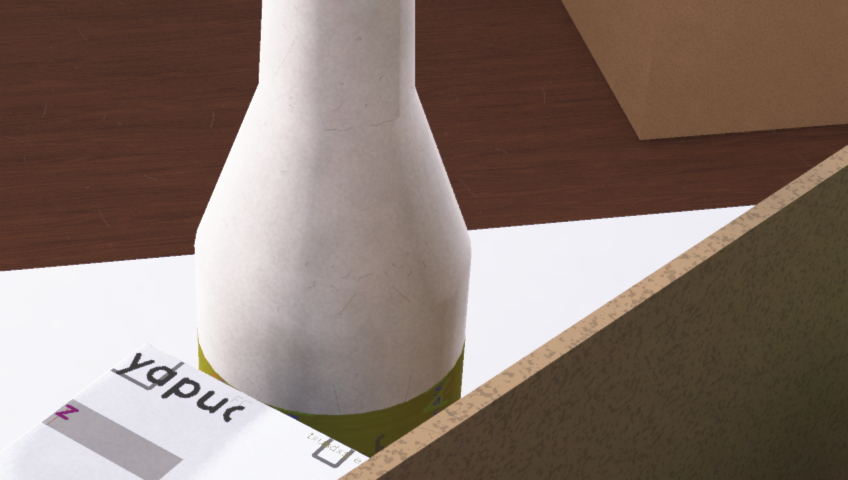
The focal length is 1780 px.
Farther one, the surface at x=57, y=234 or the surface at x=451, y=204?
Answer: the surface at x=57, y=234
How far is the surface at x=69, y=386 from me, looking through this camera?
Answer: 552 mm
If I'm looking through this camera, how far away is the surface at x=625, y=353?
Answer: 327 mm
